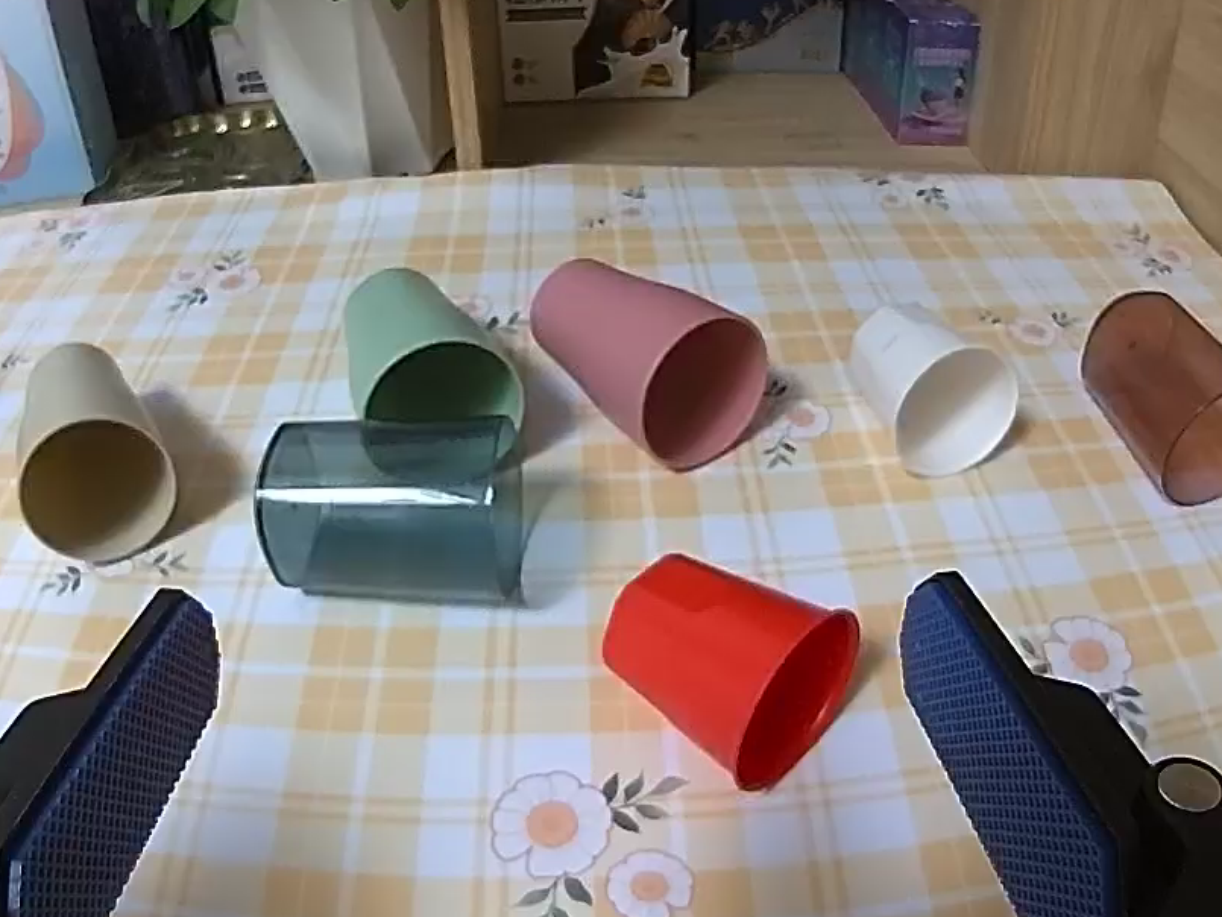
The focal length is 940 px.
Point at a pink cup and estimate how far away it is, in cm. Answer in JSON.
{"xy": [651, 363], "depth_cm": 37.5}
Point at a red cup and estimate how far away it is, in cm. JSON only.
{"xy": [732, 665], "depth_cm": 26.3}
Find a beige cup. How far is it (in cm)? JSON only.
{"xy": [94, 453], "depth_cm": 40.7}
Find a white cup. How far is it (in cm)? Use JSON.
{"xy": [935, 390], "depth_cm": 40.5}
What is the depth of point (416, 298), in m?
0.425
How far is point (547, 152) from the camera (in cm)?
75.9
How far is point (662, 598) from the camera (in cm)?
29.3
